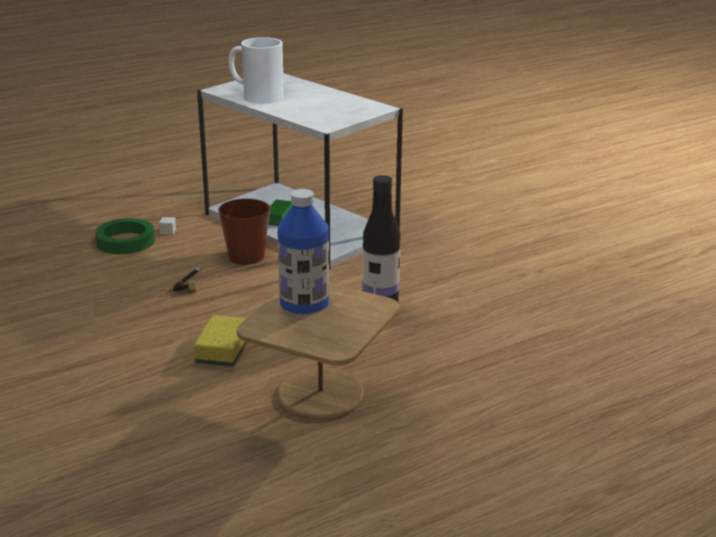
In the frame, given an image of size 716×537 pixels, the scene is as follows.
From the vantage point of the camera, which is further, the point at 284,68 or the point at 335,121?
the point at 284,68

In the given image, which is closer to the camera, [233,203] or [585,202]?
[233,203]

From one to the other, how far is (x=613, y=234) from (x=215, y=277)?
756 millimetres

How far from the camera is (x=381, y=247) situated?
1.632 metres

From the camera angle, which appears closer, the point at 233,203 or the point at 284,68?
the point at 233,203

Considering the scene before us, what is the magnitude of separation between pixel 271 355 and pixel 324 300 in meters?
0.185

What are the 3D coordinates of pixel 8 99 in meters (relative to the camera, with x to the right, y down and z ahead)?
(-0.899, -0.435, 2.684)

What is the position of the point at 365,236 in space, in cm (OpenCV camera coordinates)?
(1.1, -5.1, 164.1)

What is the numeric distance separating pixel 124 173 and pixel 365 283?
796mm

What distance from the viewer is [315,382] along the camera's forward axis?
4.946 feet

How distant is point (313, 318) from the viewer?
1.428m

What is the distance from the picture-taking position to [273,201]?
6.801 ft

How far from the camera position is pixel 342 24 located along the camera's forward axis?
3395mm

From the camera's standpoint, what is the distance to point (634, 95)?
9.023 feet

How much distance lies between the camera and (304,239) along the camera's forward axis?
1.388 m

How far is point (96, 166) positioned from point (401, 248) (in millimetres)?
763

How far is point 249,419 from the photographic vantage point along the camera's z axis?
4.719 ft
